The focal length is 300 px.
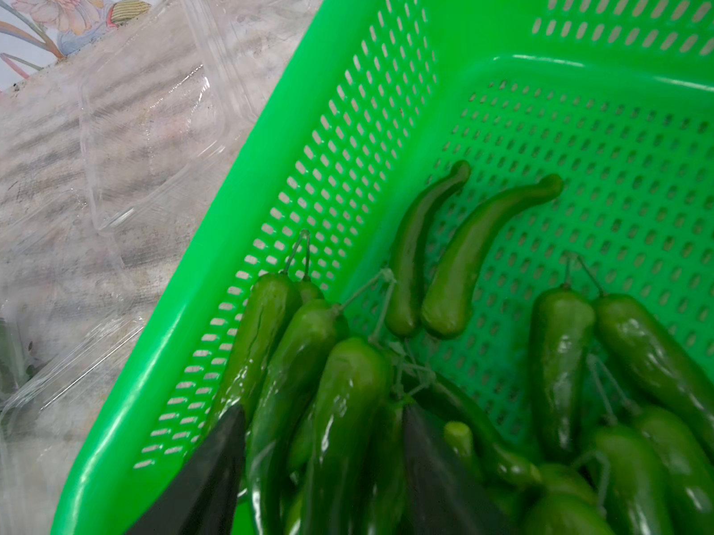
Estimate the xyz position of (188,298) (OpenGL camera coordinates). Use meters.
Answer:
(-0.068, -0.011, -0.113)

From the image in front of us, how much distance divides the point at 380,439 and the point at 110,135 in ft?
1.308

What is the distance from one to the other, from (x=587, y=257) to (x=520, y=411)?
0.263 feet

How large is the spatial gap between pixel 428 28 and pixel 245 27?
0.685 feet

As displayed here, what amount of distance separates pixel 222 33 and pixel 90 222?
22.9 cm

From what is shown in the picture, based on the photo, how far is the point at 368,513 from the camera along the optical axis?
0.095 metres

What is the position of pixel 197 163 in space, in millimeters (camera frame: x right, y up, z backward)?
(-148, 89, -257)

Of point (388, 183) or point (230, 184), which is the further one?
point (388, 183)

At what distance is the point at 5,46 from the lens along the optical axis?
33.1cm

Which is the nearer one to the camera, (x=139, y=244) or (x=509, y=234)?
(x=509, y=234)

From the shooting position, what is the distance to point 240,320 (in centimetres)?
13.6

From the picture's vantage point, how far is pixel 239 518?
11.4 centimetres

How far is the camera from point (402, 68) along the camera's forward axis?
0.536 ft

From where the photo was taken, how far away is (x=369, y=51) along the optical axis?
0.463ft

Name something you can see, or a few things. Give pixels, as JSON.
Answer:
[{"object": "clear containers", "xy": [154, 120]}]

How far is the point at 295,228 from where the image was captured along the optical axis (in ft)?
0.469

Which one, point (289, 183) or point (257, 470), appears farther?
point (289, 183)

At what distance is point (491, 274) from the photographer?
17.6 cm
